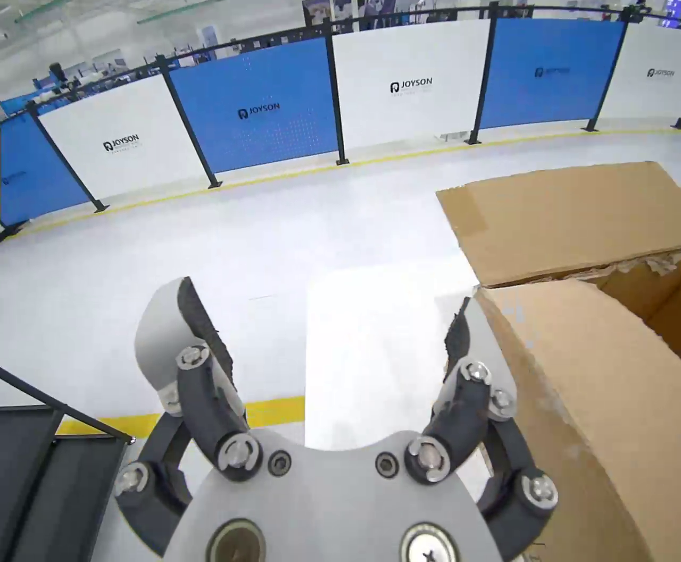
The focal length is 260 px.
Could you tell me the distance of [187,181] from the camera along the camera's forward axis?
281.8 cm

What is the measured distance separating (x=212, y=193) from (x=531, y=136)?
11.766 feet

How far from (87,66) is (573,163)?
6.739m

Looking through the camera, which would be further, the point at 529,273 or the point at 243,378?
the point at 243,378

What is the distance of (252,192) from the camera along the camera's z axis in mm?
2533

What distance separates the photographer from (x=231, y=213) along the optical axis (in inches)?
90.69

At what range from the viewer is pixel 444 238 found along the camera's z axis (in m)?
1.704

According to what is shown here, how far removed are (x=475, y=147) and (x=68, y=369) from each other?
12.689 ft

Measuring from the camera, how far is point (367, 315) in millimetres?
423

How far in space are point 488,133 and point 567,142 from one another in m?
0.814

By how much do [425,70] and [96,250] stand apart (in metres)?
3.399

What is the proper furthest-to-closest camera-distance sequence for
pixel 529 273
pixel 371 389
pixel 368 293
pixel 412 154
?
pixel 412 154 > pixel 368 293 > pixel 371 389 > pixel 529 273

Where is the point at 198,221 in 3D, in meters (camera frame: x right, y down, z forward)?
(-1.190, -0.594, 2.265)

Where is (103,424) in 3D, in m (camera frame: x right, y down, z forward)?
(-0.801, 0.482, 0.840)

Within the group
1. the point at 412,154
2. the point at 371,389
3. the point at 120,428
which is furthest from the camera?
the point at 412,154

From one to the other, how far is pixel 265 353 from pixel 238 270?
2.295 ft

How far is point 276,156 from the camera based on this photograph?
2682 mm

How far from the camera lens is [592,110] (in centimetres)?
250.3

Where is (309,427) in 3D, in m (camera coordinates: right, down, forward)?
(-0.026, 0.170, 0.308)

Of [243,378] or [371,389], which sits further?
[243,378]

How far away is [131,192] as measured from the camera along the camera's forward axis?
2824mm

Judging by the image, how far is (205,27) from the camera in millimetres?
3409
